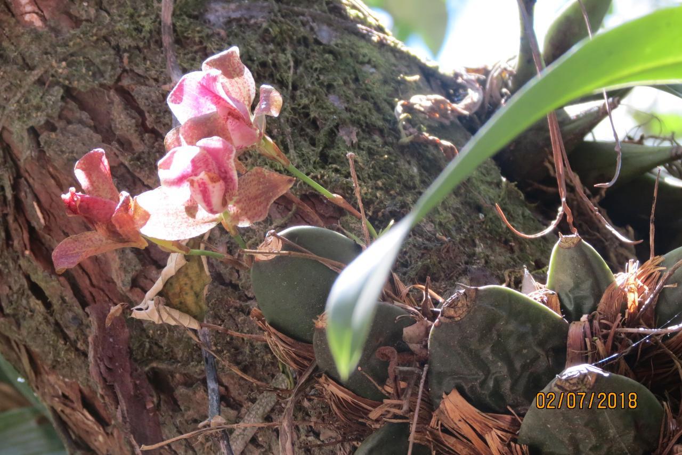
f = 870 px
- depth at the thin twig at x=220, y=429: 29.6 centimetres
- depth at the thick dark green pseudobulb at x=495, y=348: 23.0 centimetres
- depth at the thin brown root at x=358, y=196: 26.3 centimetres
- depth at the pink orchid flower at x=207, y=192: 23.2 centimetres
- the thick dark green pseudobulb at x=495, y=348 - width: 3.7 centimetres
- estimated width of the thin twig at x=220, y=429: 0.2 centimetres
